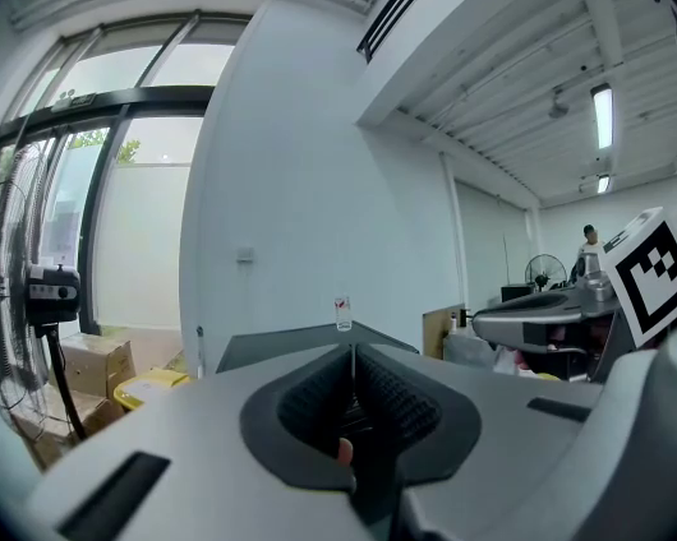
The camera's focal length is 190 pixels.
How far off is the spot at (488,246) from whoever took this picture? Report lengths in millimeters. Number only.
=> 2471
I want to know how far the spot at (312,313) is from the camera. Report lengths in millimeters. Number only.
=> 1269
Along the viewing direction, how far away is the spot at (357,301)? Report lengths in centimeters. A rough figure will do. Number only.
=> 140
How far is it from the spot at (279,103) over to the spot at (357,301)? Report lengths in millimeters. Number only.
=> 1676
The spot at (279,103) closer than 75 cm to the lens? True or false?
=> False
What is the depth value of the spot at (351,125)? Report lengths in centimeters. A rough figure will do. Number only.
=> 143
